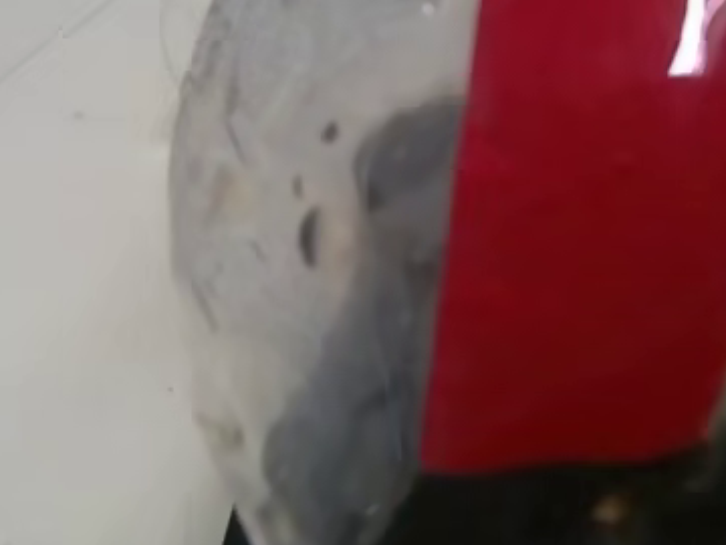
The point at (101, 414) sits 7 inches from the camera.
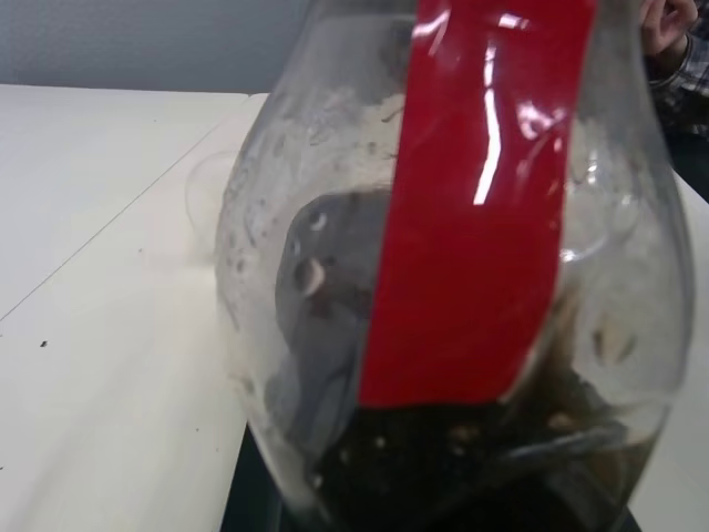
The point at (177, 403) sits 8 inches from the camera.
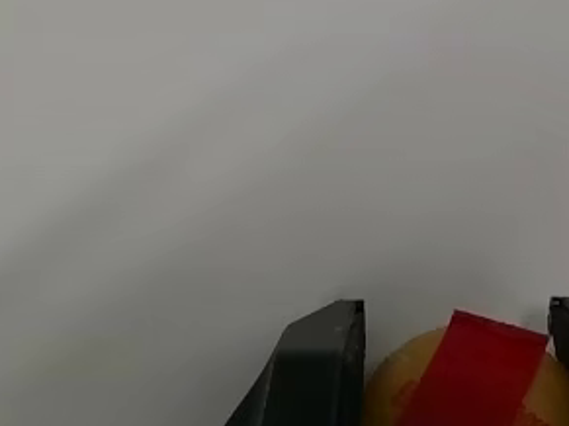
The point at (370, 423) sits 3 inches from the camera.
